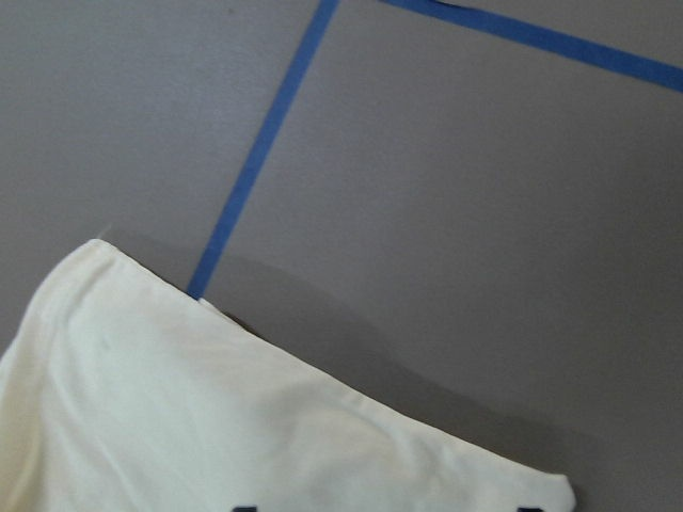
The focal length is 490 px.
camera depth of the spot at pixel (448, 133) (cm):
22.9
lens-to-spot at pixel (460, 166) distance (cm):
22.7
the spot at pixel (575, 122) depth (cm):
21.5
the spot at pixel (608, 321) depth estimate (cm):
20.5
